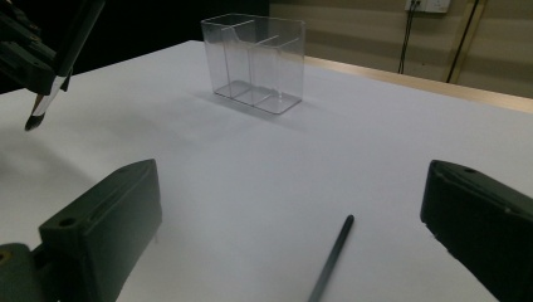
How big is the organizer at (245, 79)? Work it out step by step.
Actual span: about 13.4 cm
Opposite edges: (207, 61), (304, 66)
Apparent span = sqrt((304 - 207)^2 + (66 - 61)^2) = 97 px
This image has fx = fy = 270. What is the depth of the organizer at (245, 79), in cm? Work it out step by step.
Depth = focal length * actual span / apparent span = 270 * 13.4 / 97 = 37.3 cm
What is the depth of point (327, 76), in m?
0.438
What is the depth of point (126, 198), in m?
0.069
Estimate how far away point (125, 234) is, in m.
0.068
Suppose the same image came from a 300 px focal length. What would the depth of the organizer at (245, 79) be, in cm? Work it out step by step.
Depth = focal length * actual span / apparent span = 300 * 13.4 / 97 = 41.4 cm
